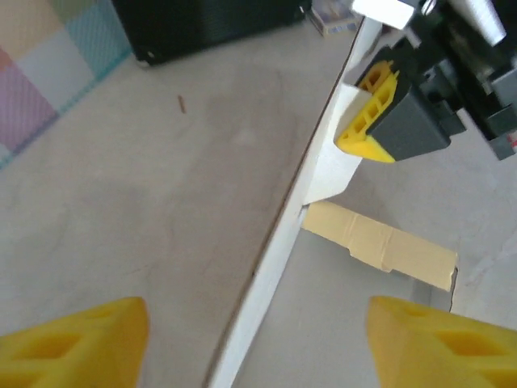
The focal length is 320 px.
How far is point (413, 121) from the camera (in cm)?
18.8
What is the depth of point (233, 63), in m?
0.502
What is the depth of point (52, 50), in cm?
45.2
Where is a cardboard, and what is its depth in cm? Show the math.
Pixel: (386, 248)
Edges: (306, 216), (452, 274)
Size in pixels = √((452 − 306)² + (274 − 216)²) = 157 px
True size ≈ 13.7 cm
Depth = focal length × true size / size in pixels = 320 × 13.7 / 157 = 27.9 cm
